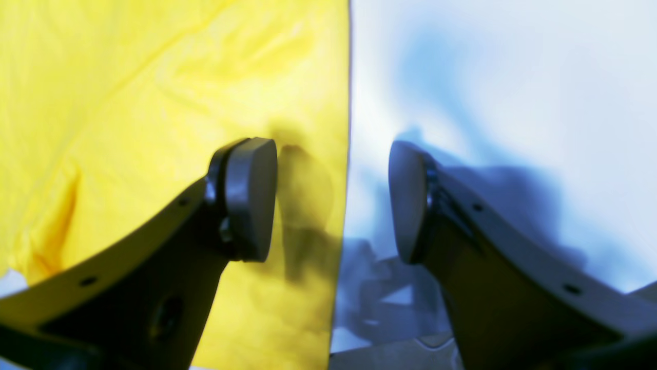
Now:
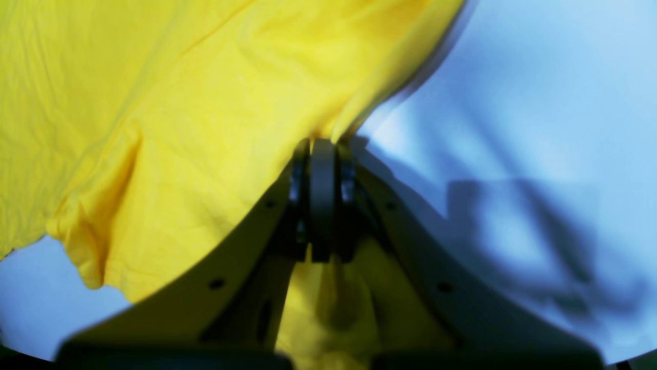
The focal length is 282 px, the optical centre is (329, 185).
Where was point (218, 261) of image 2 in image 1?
on the gripper
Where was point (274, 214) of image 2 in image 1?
on the gripper
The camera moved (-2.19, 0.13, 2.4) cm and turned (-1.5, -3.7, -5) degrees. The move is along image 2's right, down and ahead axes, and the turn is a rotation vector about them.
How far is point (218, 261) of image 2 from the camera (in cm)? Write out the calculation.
Same point in image 1: it moves with the camera, so can't triangulate
Depth by eye ≈ 6.3 cm
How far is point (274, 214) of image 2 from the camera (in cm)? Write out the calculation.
Same point in image 1: it moves with the camera, so can't triangulate
Depth by eye ≈ 7.9 cm
